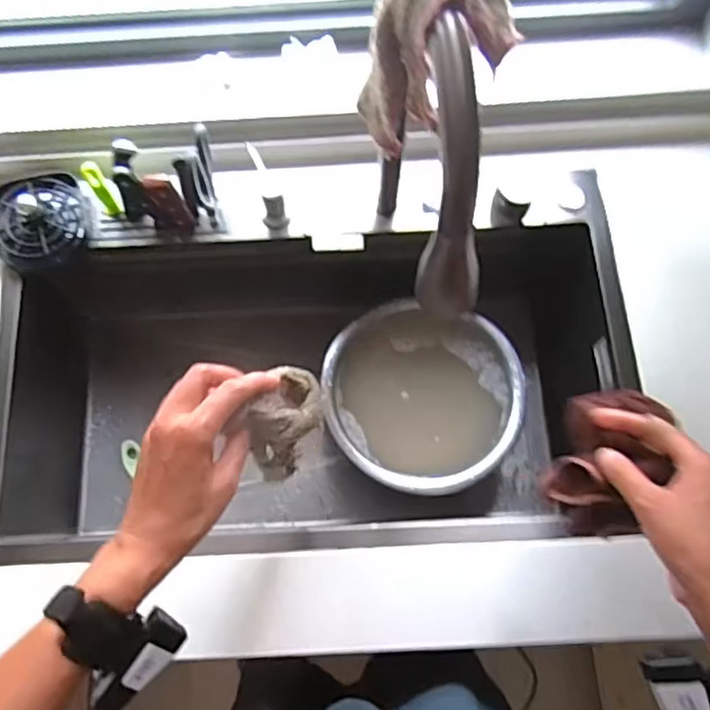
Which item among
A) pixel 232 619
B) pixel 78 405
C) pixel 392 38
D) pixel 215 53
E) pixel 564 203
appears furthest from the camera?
pixel 78 405

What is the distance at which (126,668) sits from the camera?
0.417 m

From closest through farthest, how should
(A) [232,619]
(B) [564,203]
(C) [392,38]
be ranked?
1. (C) [392,38]
2. (A) [232,619]
3. (B) [564,203]

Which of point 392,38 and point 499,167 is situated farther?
point 499,167

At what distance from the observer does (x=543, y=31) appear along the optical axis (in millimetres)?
881

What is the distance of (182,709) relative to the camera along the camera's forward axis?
3.002ft

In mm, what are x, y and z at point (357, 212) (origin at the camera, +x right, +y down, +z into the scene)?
(2, -179, 812)

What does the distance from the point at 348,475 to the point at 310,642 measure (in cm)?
29.4

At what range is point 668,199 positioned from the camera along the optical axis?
847mm

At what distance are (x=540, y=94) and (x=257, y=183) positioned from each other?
0.474 m

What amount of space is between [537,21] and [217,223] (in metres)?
0.499

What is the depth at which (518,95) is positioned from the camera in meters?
0.992

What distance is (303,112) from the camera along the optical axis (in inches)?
31.71

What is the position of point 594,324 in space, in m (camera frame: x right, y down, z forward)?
(0.290, -0.037, 0.806)

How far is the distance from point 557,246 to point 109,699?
71.6 centimetres

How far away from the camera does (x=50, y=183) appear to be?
0.785 m

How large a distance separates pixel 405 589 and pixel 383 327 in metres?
0.369

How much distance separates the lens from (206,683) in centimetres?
93.9

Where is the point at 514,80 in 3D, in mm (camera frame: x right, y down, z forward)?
(237, -411, 987)

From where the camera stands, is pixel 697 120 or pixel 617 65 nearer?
pixel 697 120

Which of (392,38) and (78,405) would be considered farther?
(78,405)

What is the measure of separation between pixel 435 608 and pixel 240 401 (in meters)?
0.357

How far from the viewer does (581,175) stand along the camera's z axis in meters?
0.844
